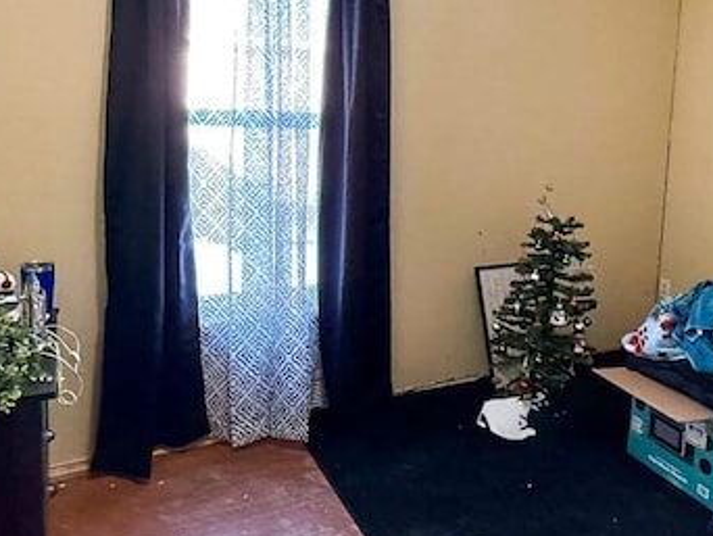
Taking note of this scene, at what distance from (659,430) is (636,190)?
1.53 m

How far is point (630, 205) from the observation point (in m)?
3.43

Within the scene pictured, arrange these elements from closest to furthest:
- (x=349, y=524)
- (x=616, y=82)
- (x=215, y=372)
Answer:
(x=349, y=524) → (x=215, y=372) → (x=616, y=82)

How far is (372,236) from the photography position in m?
2.78

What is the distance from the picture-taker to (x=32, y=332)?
6.35 ft

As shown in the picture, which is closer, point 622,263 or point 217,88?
point 217,88

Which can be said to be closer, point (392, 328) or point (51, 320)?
point (51, 320)

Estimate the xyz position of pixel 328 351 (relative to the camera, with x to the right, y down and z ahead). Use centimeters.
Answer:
(-10, 34, 286)

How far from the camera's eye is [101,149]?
2.43 m

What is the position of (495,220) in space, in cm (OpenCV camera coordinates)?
(70, -24, 313)

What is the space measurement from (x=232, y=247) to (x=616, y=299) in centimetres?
216

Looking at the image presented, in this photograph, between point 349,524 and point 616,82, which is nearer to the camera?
point 349,524

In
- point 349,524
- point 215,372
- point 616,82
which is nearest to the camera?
point 349,524

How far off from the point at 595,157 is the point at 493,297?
960 millimetres

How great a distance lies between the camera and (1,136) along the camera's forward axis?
2320 millimetres

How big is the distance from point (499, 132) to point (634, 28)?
40.6 inches

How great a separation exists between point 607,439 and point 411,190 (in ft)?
4.54

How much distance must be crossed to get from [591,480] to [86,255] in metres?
2.02

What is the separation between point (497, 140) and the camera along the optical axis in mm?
3027

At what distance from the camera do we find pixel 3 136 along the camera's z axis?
7.62ft

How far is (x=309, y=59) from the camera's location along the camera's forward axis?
101 inches

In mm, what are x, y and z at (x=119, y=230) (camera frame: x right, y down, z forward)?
(-796, -144, 2416)

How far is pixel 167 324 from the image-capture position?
8.40 feet
